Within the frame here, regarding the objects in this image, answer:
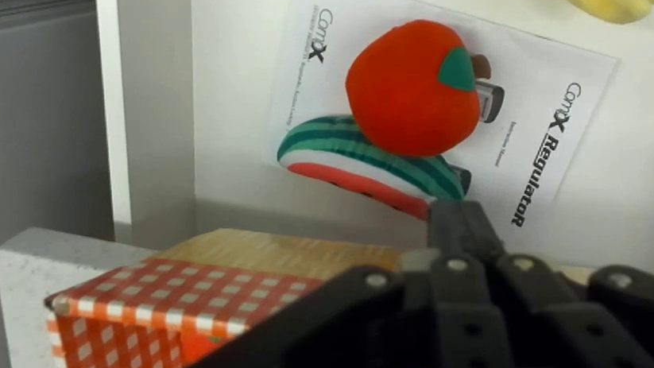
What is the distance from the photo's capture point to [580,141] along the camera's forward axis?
1.295 feet

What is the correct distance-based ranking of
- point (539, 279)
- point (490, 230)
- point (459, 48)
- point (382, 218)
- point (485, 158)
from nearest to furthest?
point (539, 279) → point (490, 230) → point (459, 48) → point (485, 158) → point (382, 218)

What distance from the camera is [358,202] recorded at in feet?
1.47

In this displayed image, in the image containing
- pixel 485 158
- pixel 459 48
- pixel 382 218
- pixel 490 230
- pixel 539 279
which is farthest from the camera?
pixel 382 218

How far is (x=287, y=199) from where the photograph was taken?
1.518 ft

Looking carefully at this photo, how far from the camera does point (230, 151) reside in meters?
0.46

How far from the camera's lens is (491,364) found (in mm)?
90

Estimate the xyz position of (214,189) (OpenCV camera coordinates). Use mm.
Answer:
(-91, 4, 478)

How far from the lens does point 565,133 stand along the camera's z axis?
39.3 cm

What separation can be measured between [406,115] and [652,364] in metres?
0.25

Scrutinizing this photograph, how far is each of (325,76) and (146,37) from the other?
0.406ft

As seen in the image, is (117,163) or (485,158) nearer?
(117,163)

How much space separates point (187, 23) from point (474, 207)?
0.33 meters

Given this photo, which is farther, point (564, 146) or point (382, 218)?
point (382, 218)

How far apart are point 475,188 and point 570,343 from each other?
337 millimetres

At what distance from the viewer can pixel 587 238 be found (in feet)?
1.37

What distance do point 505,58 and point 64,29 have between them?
34.4 centimetres

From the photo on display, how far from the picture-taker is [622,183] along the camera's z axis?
1.308 ft

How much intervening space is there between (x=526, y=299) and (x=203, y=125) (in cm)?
38.1

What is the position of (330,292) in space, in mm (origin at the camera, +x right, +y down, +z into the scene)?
(1, 22, 117)

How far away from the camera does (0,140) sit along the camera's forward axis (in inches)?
16.92

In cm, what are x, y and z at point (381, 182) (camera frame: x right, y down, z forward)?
(3.5, -0.1, 37.3)

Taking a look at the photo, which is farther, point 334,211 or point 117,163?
point 334,211
